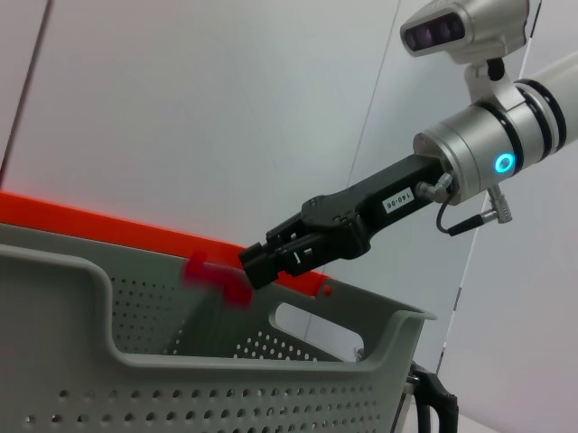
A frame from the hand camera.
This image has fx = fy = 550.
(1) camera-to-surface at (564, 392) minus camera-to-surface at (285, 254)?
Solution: ~42 cm
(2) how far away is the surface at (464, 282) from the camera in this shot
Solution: ~96 cm
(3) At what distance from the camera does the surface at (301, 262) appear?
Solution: ~42 cm
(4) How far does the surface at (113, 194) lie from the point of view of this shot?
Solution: ~48 cm
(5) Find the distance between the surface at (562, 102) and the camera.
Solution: ~39 cm
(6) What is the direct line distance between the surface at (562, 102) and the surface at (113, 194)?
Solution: ~36 cm
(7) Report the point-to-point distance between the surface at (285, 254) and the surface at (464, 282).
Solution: ~63 cm
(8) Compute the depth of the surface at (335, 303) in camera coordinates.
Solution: ~48 cm
